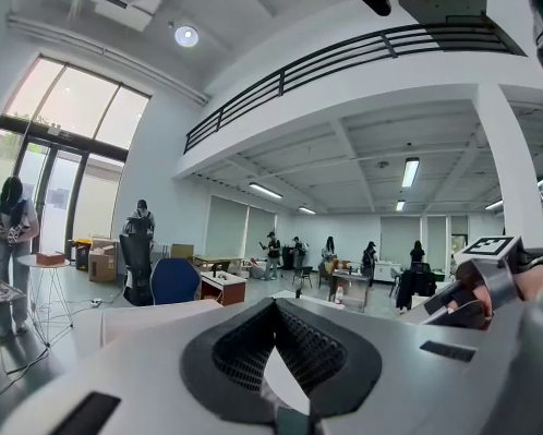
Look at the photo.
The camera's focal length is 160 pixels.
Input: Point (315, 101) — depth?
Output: Looks like 4.7 ft.
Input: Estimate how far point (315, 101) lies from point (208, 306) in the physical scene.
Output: About 6.4 ft apart.
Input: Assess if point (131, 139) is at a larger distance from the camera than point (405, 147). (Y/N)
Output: Y
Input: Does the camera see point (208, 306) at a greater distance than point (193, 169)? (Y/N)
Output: N
